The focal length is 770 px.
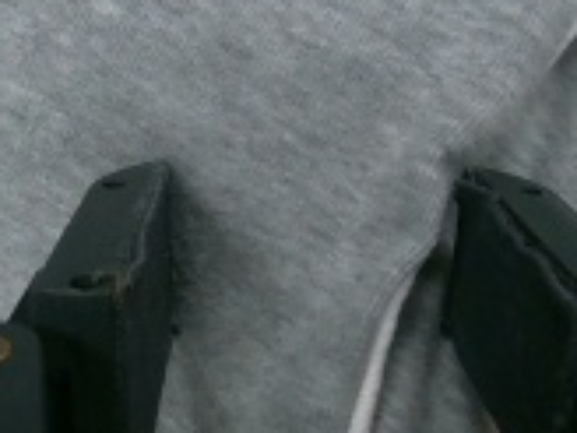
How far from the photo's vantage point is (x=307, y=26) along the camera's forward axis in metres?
0.093

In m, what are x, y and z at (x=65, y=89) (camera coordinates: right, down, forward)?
(-0.028, -0.016, 0.094)

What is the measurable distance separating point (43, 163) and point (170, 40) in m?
0.022

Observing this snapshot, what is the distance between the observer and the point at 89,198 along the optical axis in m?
0.083

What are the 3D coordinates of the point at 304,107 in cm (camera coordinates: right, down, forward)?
(0.2, -1.3, 9.2)

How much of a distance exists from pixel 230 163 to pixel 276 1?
0.021 metres

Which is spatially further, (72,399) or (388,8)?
(388,8)

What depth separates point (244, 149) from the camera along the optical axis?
0.092 metres

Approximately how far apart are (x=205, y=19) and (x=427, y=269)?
0.040m

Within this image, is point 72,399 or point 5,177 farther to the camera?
point 5,177

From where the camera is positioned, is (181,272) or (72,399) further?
(181,272)

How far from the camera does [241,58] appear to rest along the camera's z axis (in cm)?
9.3

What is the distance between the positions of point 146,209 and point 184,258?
1.4cm

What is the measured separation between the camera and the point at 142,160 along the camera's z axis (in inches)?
3.68

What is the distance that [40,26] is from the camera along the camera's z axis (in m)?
0.095

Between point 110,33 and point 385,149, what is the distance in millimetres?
37

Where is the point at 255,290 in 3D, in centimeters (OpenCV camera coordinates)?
(-0.4, 0.9, 9.0)

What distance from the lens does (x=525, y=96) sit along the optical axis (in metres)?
0.093

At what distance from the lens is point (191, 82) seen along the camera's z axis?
0.306ft

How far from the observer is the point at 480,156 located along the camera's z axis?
3.61 inches
